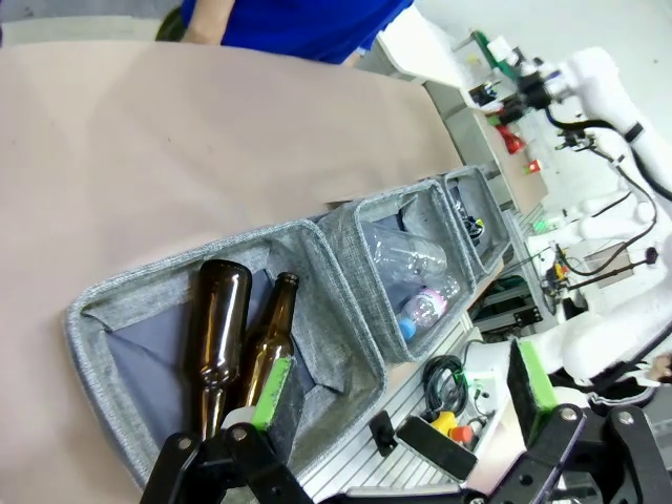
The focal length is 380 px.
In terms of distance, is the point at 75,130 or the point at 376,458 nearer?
the point at 75,130

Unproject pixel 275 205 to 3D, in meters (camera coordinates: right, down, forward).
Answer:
(-0.081, -0.071, 0.507)

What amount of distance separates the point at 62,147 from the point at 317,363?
38.4 centimetres

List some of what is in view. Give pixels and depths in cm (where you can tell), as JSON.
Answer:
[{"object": "clear plastic bottle", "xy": [415, 264]}, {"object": "tan table", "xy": [159, 147], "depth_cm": 40.2}]

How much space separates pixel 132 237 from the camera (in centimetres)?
35.3

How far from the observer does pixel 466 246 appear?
720 millimetres

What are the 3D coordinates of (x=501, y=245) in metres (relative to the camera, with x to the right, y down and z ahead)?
(0.428, -0.032, 0.925)

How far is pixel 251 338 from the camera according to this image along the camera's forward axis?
38.2 cm

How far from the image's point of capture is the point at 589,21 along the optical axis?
2198mm

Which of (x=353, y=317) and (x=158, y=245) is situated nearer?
(x=158, y=245)

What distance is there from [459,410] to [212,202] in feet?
2.524

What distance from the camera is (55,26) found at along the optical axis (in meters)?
1.137

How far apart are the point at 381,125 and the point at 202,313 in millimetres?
608

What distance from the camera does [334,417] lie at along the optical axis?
16.25 inches

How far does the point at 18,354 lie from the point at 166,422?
0.153 m

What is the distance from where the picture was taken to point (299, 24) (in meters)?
0.562

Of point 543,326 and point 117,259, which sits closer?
point 117,259

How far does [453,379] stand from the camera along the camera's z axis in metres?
0.904
